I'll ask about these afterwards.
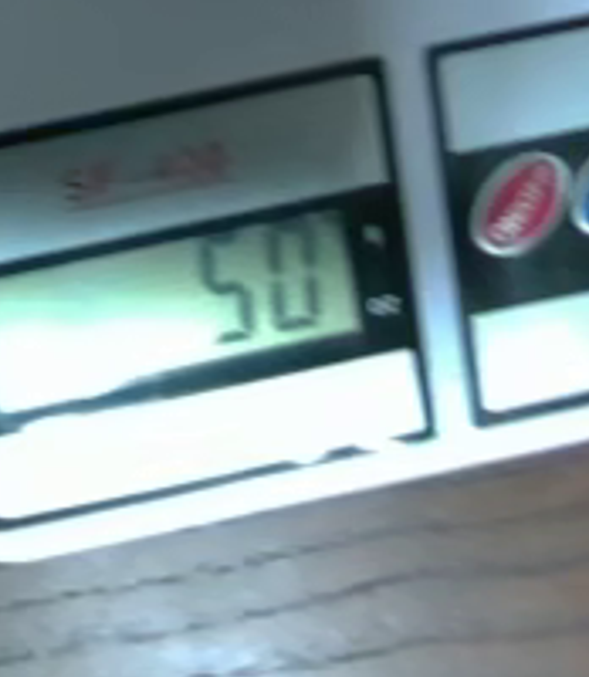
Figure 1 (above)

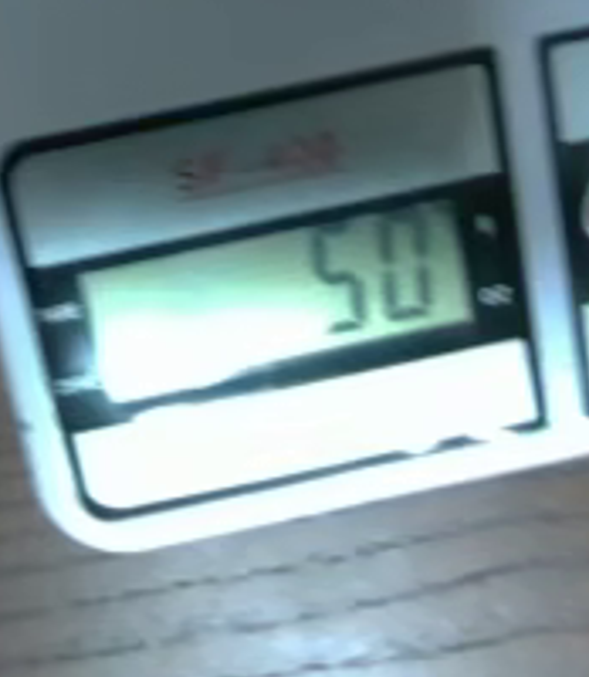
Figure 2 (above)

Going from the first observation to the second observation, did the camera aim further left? Yes
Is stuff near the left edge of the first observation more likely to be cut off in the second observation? No
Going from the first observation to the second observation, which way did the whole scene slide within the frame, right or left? Right
